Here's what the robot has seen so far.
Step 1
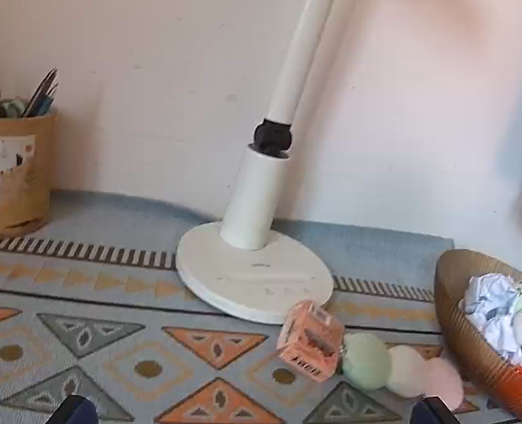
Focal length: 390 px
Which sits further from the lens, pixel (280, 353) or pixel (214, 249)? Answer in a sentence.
Pixel (214, 249), it's more distant.
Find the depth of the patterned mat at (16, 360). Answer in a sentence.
The camera is 20.3cm from the patterned mat at (16, 360).
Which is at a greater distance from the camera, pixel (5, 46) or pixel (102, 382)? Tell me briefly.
Farther: pixel (5, 46)
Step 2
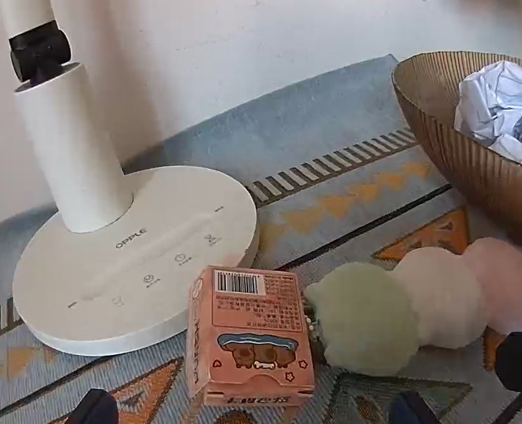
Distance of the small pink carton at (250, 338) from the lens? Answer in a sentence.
It's 13.4cm away.
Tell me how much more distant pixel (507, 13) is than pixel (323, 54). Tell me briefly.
9.7cm behind.
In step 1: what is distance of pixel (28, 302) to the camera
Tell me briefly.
Roughly 25.5cm.
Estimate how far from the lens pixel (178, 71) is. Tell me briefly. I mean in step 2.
About 29.1cm.
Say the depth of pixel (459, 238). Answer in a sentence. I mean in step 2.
The depth is 20.6cm.
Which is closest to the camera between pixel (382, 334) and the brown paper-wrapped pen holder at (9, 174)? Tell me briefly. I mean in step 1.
the brown paper-wrapped pen holder at (9, 174)
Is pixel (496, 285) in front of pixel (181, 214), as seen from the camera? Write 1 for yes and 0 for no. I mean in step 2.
1
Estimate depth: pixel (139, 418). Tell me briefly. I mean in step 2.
Maybe 13.7cm.
